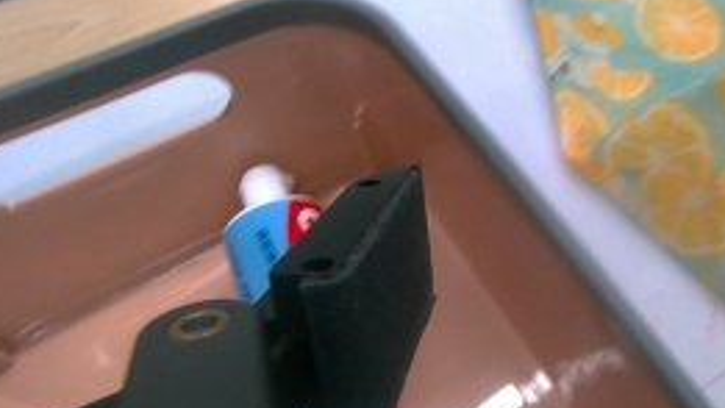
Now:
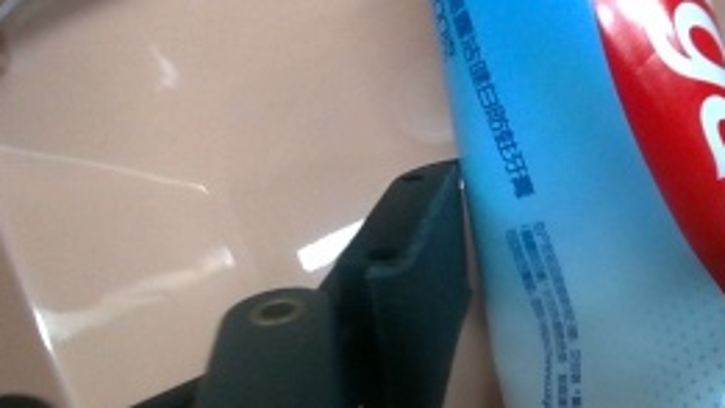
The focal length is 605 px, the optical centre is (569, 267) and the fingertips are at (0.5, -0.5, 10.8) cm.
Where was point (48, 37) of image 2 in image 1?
[42, 344]
